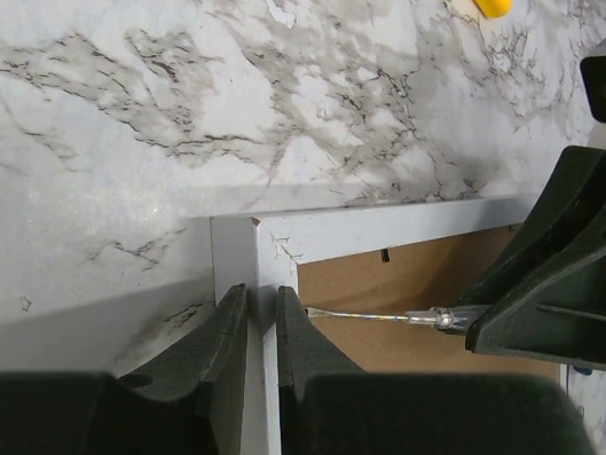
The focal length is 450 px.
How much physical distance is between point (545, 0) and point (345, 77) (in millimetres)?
314

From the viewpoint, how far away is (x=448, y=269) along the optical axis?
9.70 inches

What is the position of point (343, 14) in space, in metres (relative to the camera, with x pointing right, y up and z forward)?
(0.019, 0.100, 0.213)

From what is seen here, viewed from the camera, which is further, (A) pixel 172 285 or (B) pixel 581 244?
(B) pixel 581 244

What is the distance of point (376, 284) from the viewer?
0.200 meters

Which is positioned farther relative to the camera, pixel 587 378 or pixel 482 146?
pixel 587 378

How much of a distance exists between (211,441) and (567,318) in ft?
0.650

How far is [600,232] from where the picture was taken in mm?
206

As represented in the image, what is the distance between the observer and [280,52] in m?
0.185

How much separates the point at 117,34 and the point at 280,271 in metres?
0.090

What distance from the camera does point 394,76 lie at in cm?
24.4

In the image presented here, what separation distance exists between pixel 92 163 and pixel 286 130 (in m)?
0.083

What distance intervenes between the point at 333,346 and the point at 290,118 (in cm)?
12.0

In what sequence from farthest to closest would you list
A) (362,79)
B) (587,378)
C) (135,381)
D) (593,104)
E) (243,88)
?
(587,378), (593,104), (362,79), (243,88), (135,381)

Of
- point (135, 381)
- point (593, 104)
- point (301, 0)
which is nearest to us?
point (135, 381)

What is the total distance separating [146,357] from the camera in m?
0.144

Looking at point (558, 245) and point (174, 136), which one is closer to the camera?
point (174, 136)

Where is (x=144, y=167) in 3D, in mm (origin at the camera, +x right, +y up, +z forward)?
(-51, 19, 143)

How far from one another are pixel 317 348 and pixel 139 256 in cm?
7.7

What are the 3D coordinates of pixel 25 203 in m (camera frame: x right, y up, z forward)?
(-0.075, 0.007, 0.118)

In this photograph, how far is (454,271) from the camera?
252 mm

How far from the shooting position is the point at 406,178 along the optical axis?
0.253 meters

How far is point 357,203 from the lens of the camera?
223mm
